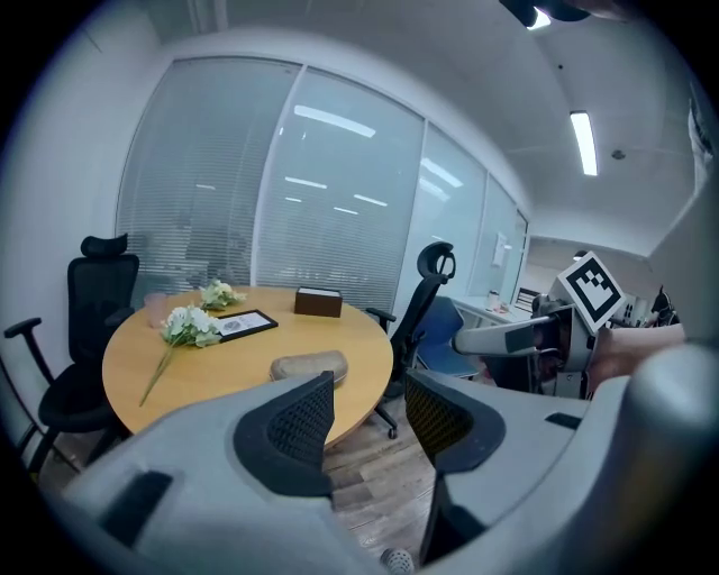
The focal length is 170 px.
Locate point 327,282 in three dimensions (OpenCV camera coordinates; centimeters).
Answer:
(-25.1, -3.4, 115.0)

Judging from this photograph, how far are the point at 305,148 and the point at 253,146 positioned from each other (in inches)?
12.46

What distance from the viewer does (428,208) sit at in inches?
52.48

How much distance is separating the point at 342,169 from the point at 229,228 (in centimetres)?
79.2

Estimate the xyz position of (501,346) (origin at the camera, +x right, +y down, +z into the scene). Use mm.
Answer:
(129, 56, 129)

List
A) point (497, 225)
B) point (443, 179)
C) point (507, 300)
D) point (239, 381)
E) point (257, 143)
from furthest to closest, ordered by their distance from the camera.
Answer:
1. point (507, 300)
2. point (497, 225)
3. point (443, 179)
4. point (257, 143)
5. point (239, 381)

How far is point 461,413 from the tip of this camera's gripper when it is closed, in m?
0.07

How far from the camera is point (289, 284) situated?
1.04 metres

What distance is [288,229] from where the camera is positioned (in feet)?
3.14

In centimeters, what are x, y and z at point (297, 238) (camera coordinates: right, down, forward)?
(-41.6, -30.5, 99.5)

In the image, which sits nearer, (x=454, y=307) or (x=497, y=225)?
(x=454, y=307)

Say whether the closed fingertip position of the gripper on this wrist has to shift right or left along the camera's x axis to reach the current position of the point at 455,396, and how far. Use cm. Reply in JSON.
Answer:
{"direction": "right", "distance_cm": 2.9}

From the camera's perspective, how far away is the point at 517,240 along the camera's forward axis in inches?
90.61

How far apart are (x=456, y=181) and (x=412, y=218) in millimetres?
729

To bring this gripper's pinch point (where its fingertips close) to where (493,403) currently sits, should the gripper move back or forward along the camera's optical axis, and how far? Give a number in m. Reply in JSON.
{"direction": "back", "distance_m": 0.064}

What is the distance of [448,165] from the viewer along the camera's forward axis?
4.324ft

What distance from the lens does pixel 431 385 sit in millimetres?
71

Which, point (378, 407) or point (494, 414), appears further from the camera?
point (378, 407)

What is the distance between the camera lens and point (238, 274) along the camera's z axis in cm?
89.5

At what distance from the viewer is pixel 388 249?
1.28m

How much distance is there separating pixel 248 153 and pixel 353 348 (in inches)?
47.11

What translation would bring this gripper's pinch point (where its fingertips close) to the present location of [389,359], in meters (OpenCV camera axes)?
(0.068, 0.166, 0.375)

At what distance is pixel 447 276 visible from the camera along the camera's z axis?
700mm

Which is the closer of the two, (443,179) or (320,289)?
(320,289)

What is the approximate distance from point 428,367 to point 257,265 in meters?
1.23

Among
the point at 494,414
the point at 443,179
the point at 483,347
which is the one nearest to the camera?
the point at 494,414

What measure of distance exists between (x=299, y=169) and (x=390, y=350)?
1107mm
